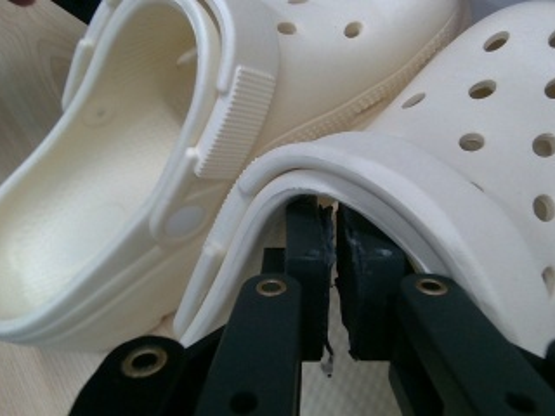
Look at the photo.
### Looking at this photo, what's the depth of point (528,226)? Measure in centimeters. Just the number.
8.9

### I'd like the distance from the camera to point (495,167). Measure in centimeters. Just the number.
9.4

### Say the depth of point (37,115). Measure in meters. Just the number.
0.266

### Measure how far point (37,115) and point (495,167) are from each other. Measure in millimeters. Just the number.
285

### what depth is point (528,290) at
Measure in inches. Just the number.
2.9

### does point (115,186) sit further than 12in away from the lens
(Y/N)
N.

